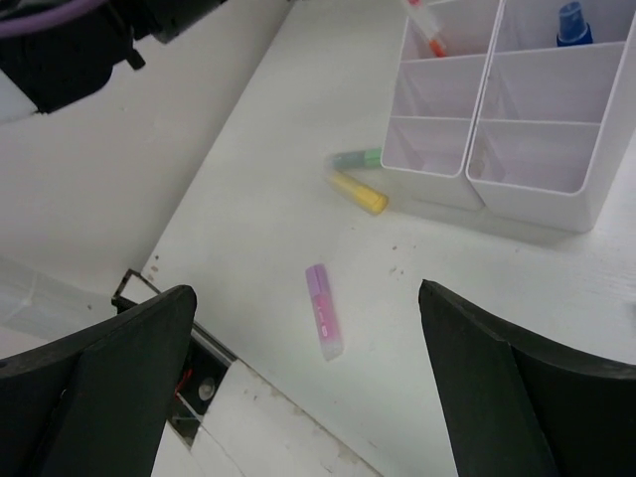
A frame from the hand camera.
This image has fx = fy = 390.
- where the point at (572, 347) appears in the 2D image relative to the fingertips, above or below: below
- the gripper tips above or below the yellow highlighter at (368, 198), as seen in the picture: below
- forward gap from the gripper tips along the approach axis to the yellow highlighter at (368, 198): 268 millimetres
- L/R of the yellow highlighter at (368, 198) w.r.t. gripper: right
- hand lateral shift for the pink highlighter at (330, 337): right by 17 millimetres
